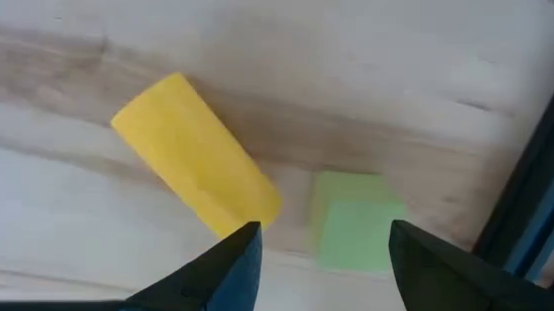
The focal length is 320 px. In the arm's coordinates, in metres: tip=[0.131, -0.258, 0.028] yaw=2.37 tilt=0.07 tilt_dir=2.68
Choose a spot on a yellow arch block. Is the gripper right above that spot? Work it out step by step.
Yellow arch block: pixel (167, 123)
Spot straight below the gripper: (322, 223)
Gap right in the picture ≈ -0.050 m
Gap up in the picture ≈ 0.037 m
Picture right, in the arm's axes = (cos(yaw), sin(yaw)) = (cos(2.37), sin(2.37)) = (-0.717, 0.697)
Picture up, in the arm's axes = (-sin(yaw), cos(yaw)) = (-0.697, -0.717)
Move = gap right · picture right + gap up · picture up = -0.050 · (-0.717, 0.697) + 0.037 · (-0.697, -0.717) = (0.010, -0.061) m
New position = tip + move = (0.131, -0.258) + (0.010, -0.061) = (0.141, -0.319) m
Length of the move = √(0.010² + (-0.061)²) = 0.062 m
Lined up (within 0.02 m)? 0.062 ≥ 0.02, so no
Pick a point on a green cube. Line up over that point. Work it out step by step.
Green cube: pixel (357, 205)
Spot straight below the gripper: (322, 223)
Gap right in the picture ≈ 0.012 m
Gap up in the picture ≈ 0.008 m
Picture right, in the arm's axes = (cos(yaw), sin(yaw)) = (cos(2.37), sin(2.37)) = (-0.717, 0.697)
Picture up, in the arm's axes = (-sin(yaw), cos(yaw)) = (-0.697, -0.717)
Move = gap right · picture right + gap up · picture up = 0.012 · (-0.717, 0.697) + 0.008 · (-0.697, -0.717) = (-0.014, 0.003) m
New position = tip + move = (0.131, -0.258) + (-0.014, 0.003) = (0.117, -0.255) m
Length of the move = √((-0.014)² + 0.003²) = 0.014 m
Lined up already (within 0.02 m)? 0.014 < 0.02, so yes
